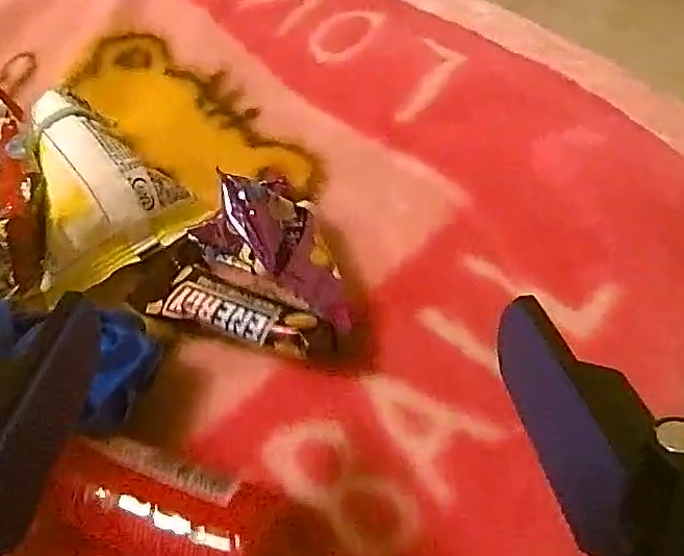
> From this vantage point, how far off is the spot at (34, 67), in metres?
It's 0.300 metres away.
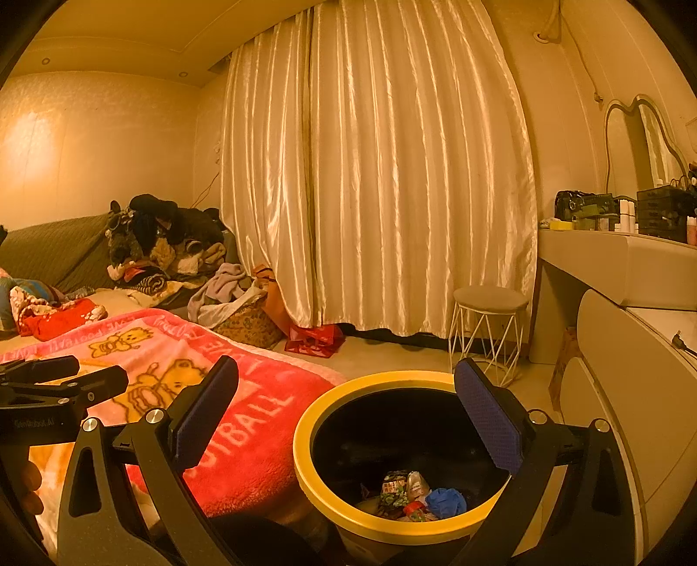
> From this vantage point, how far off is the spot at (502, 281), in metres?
It's 1.184 metres away.
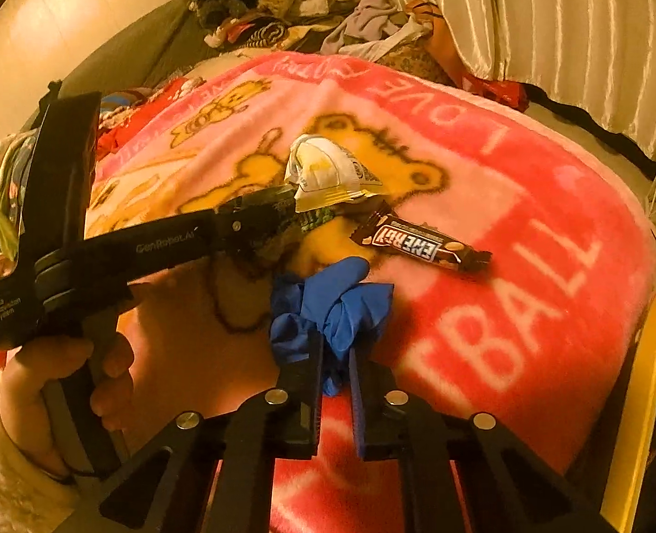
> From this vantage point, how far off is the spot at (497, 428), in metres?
It's 0.059 metres away.
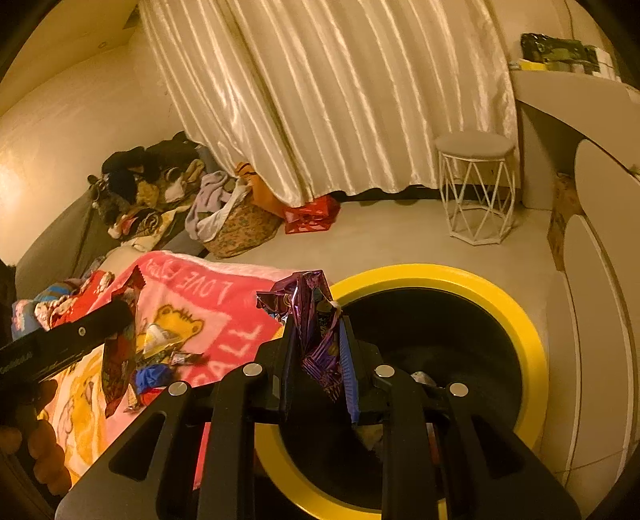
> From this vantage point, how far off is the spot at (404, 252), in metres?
It's 1.081 metres away.
